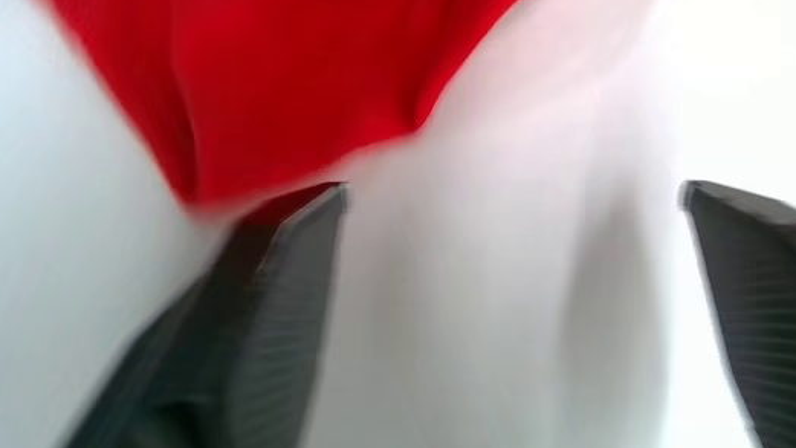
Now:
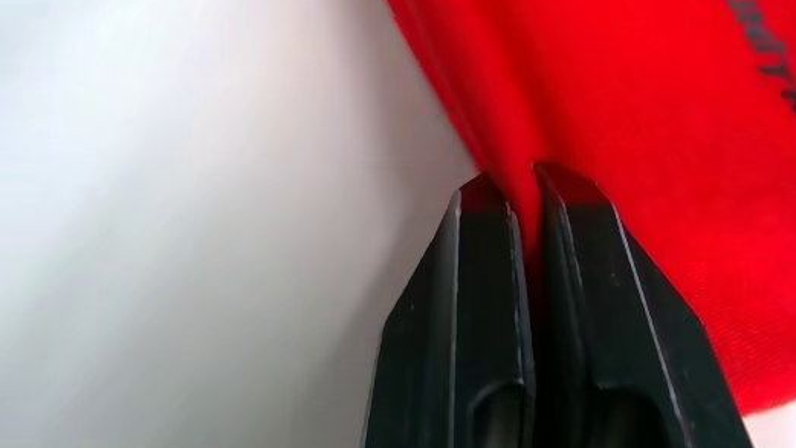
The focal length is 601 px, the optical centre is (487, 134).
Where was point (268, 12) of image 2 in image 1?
out of view
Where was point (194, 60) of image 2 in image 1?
out of view
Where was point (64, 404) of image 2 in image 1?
out of view
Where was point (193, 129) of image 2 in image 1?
out of view
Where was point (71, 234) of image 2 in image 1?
out of view
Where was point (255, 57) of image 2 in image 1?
out of view
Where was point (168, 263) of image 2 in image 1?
out of view
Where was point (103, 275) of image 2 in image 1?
out of view
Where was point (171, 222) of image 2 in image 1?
out of view
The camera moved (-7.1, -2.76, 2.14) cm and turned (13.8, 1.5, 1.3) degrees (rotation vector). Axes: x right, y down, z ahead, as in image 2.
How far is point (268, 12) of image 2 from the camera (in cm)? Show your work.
Match in image 1: out of view, so can't triangulate
Depth by eye ≈ 11.4 cm
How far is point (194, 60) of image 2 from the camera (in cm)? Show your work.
Match in image 1: out of view, so can't triangulate
Depth by eye ≈ 10.9 cm
